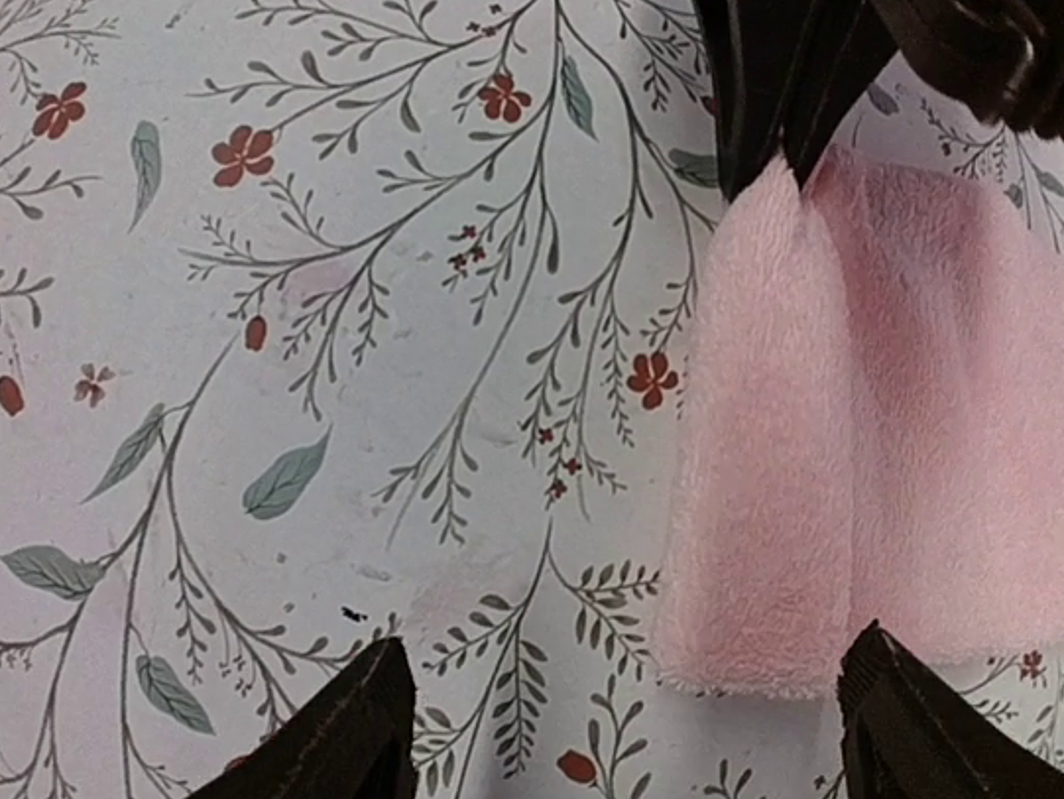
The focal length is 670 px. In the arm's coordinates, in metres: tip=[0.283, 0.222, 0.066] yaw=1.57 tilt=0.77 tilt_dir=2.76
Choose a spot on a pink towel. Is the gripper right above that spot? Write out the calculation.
Pink towel: pixel (929, 433)
Spot straight below the gripper: (542, 614)
Error right in the image ≈ 0.115 m
Error up in the image ≈ 0.042 m
Image right, in the arm's axes = (cos(yaw), sin(yaw)) = (cos(1.57), sin(1.57)) = (0.001, 1.000)
Image up, in the arm's axes = (-sin(yaw), cos(yaw)) = (-1.000, 0.001)
Move = error right × image right + error up × image up = 0.115 × (0.001, 1.000) + 0.042 × (-1.000, 0.001) = (-0.042, 0.115) m
Goal = tip + move = (0.283, 0.222) + (-0.042, 0.115) = (0.241, 0.337) m
Length of the move = √((-0.042)² + 0.115²) = 0.122 m
Lined up (within 0.02 m)? 0.122 ≥ 0.02, so no
